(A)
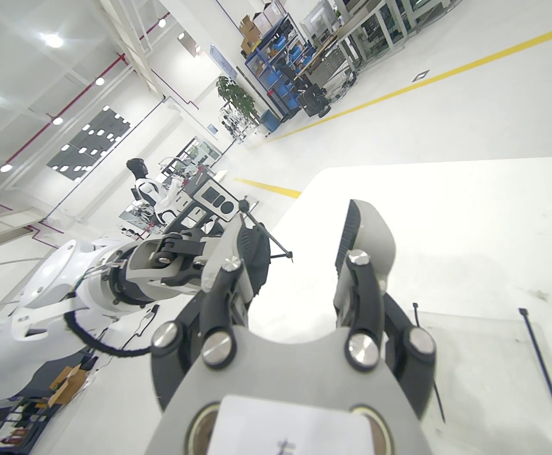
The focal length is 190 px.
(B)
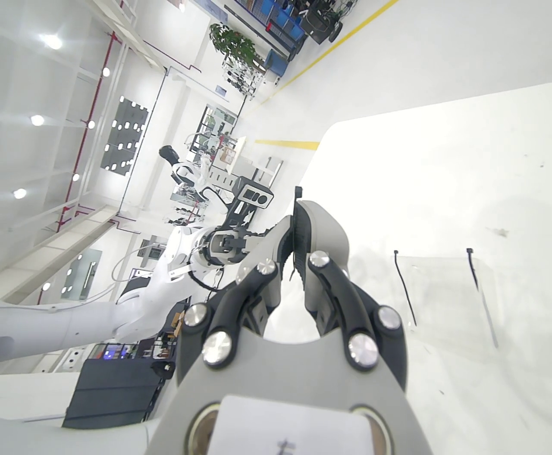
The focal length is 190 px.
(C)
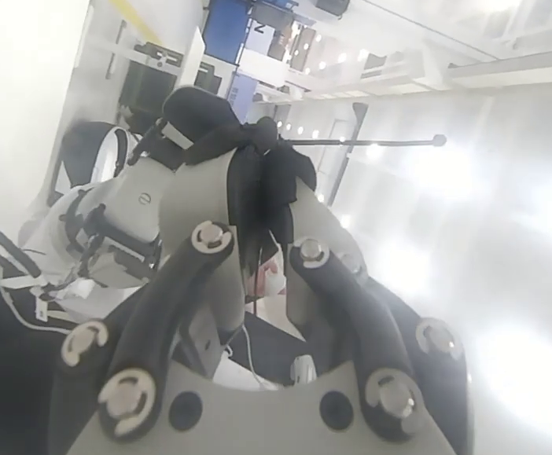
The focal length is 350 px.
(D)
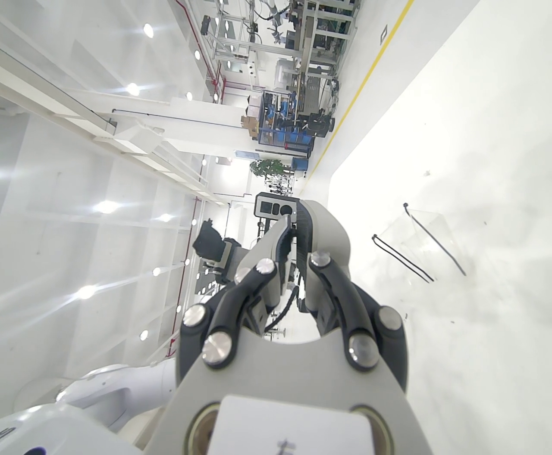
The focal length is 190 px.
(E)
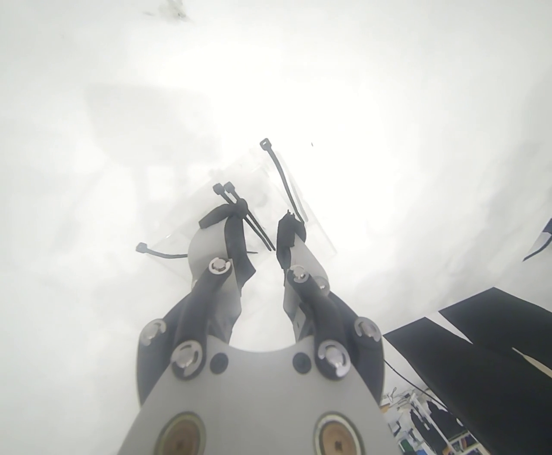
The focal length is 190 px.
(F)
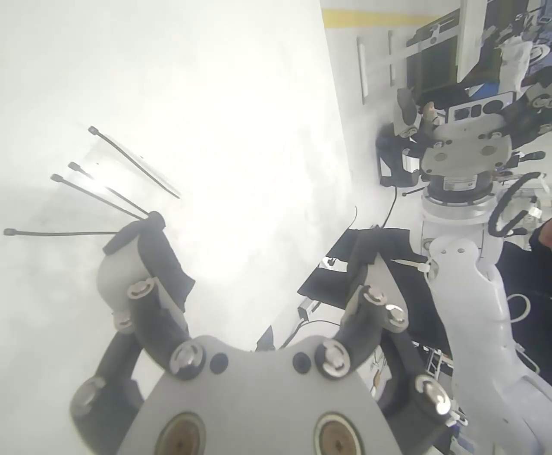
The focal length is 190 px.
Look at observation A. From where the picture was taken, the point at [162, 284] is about 14.9 centimetres away.
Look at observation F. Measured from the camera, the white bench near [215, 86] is 24.6 centimetres away.
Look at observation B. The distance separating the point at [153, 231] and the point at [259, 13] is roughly 604.2 centimetres.
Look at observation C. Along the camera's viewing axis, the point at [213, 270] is 9.1 centimetres out.
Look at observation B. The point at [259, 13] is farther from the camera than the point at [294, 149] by 111.0 centimetres.
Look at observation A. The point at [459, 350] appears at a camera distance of 19.2 centimetres.
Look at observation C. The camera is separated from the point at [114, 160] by 251.7 centimetres.
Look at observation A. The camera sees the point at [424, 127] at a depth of 149.3 centimetres.
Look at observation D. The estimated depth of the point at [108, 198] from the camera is 431.9 centimetres.
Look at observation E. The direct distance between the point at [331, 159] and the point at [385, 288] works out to 21.4 centimetres.
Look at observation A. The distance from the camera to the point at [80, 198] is 493.1 centimetres.
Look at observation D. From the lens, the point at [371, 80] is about 220.1 centimetres away.
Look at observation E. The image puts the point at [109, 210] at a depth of 13.3 centimetres.
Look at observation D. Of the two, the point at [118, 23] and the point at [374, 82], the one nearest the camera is the point at [374, 82].
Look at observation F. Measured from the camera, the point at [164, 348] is 6.5 centimetres away.
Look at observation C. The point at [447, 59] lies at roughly 482.6 centimetres from the camera.
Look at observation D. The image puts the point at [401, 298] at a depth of 28.6 centimetres.
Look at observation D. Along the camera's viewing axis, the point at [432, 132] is 27.3 centimetres out.
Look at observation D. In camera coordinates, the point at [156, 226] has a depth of 540.8 centimetres.
